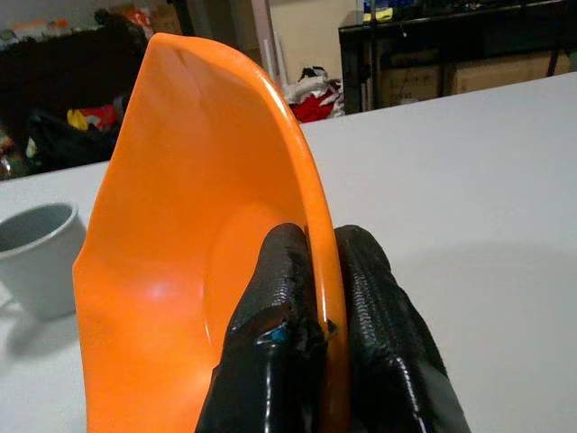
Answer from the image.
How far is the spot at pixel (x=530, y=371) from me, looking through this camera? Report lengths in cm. Around 21.8cm.
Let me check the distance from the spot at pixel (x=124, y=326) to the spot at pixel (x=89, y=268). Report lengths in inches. 1.4in
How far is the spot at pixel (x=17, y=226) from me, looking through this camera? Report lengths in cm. Somewhere near 34.4cm.
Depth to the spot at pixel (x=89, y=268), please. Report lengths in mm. Close to 201mm.
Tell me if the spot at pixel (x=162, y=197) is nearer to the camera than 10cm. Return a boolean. false
